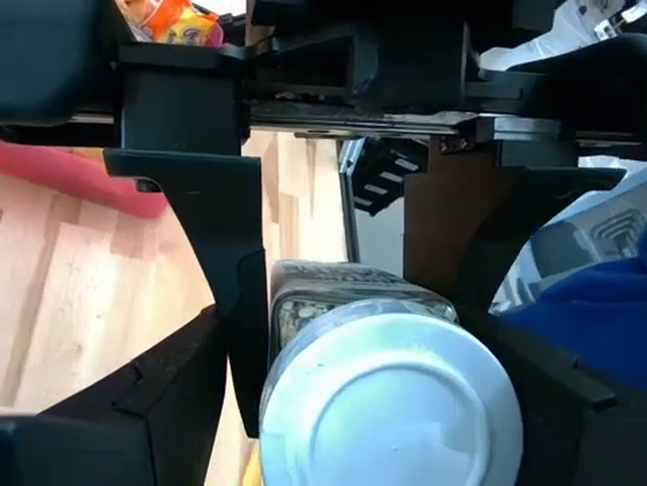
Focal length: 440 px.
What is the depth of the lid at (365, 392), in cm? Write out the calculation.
Actual span ≈ 4.2 cm
Endpoints: (264, 392), (514, 392)
Span in the image = 514 - 264 = 250 px
Depth = focal length × actual span / span in the image = 440 × 4.2 / 250 = 7.4 cm
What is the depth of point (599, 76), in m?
0.093
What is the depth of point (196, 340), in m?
0.085
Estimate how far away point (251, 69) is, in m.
0.094
